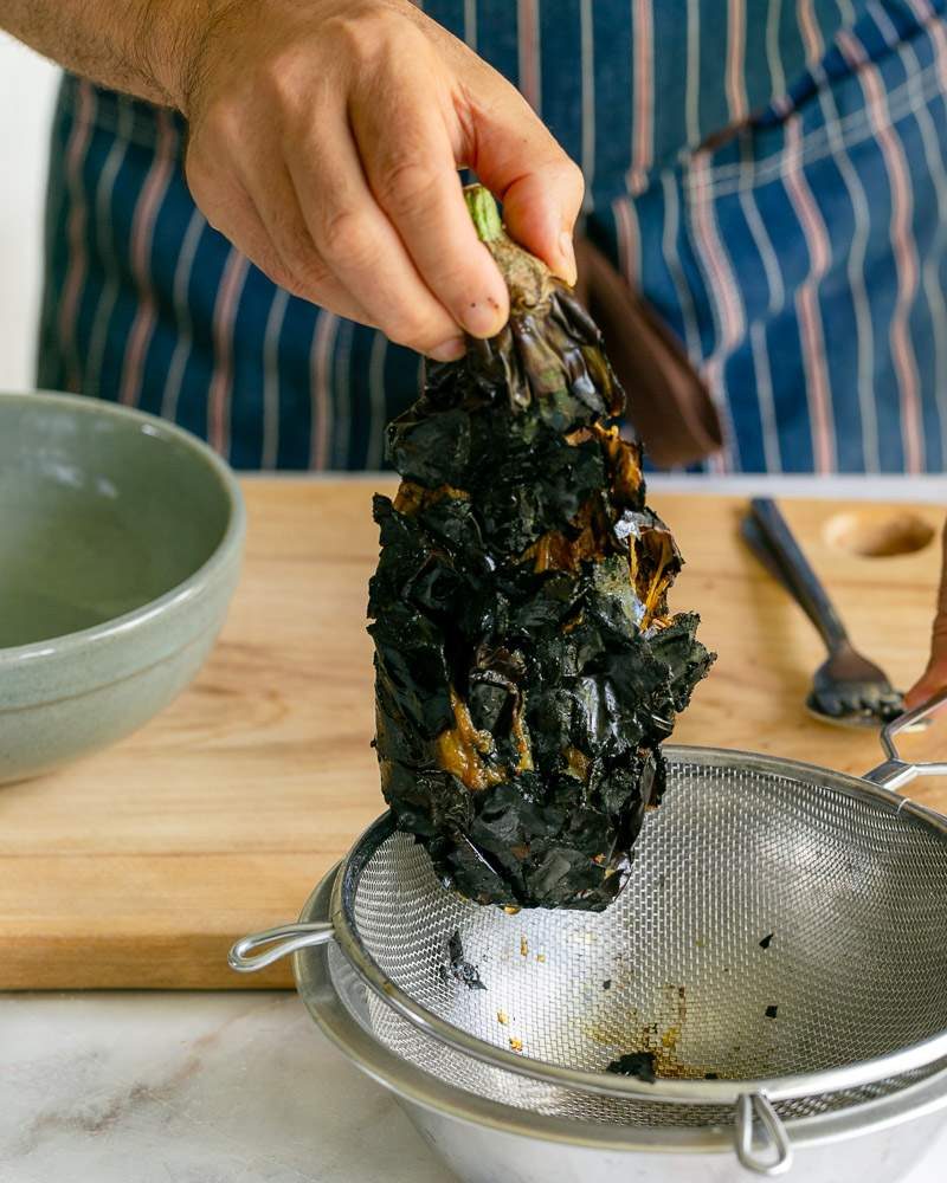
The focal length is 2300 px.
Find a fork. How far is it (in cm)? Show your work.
Pixel: (843, 663)
Edges: (753, 499), (874, 724)
Size in the image = √((874 − 753)² + (724 − 499)²) = 255 px
True size ≈ 9.5 cm
Distance from the camera = focal length × true size / size in the image = 2300 × 9.5 / 255 = 85.7 cm
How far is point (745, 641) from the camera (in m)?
0.887
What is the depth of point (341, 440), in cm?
107.1
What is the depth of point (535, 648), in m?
0.670
